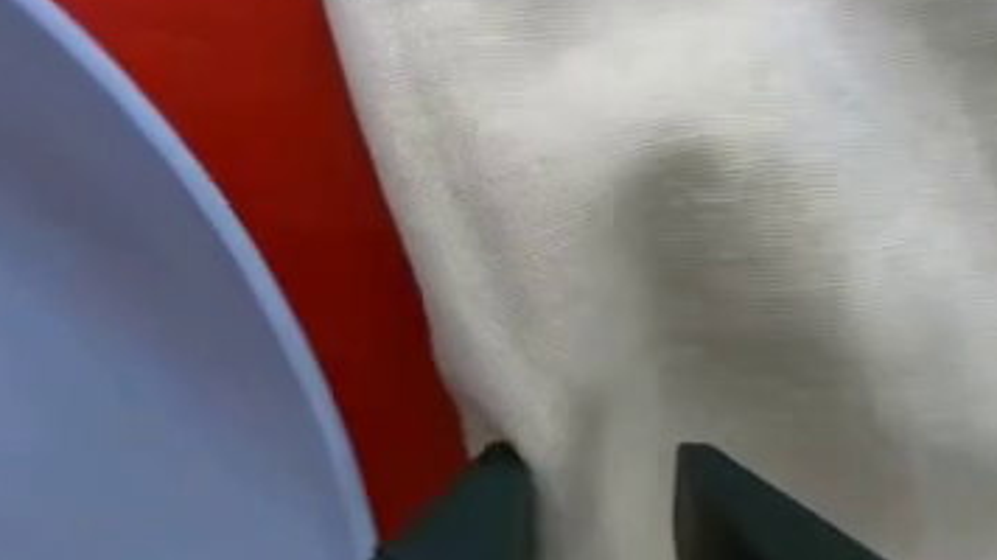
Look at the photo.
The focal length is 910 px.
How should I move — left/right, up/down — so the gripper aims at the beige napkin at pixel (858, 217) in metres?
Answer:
right by 0.034, up by 0.029
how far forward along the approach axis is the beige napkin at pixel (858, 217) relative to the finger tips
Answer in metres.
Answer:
0.024
